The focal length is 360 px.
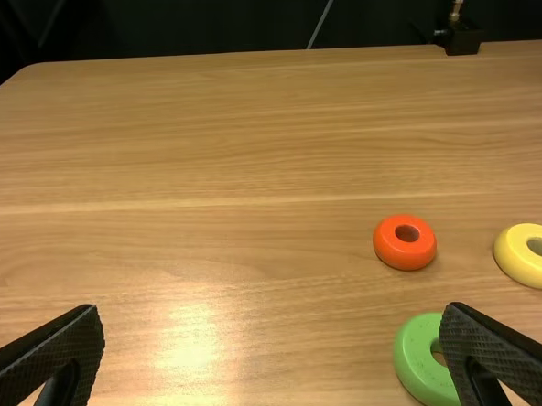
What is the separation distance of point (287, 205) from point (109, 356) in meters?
0.17

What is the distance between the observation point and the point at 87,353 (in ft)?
0.24

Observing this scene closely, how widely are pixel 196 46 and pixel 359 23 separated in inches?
11.18

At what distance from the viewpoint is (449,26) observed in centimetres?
52.9

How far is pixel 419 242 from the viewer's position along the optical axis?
24.7 centimetres

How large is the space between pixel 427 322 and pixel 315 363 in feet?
0.22

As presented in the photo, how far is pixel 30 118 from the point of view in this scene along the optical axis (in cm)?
44.1

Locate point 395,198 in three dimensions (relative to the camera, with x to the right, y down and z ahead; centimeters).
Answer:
(10.7, -0.4, 30.8)

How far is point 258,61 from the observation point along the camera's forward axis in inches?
21.40

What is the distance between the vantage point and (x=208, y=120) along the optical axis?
41.8cm

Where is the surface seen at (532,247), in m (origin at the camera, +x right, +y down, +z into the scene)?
(0.181, 0.031, 0.247)

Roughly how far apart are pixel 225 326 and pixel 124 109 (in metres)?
0.33

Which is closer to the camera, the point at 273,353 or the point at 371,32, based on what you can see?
the point at 273,353

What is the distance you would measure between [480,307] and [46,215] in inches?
13.62

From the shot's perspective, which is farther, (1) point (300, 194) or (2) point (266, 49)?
(2) point (266, 49)

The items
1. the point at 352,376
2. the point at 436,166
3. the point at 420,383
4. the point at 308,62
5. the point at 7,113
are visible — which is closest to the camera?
the point at 420,383

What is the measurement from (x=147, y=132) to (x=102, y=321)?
0.23 metres

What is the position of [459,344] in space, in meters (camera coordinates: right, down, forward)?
(0.039, 0.030, 0.074)

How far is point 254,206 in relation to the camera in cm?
30.8

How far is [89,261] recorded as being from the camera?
27.0 cm

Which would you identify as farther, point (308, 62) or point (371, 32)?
point (371, 32)

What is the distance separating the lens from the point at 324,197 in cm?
31.2

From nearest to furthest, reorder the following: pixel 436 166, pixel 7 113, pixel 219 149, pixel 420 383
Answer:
pixel 420 383, pixel 436 166, pixel 219 149, pixel 7 113
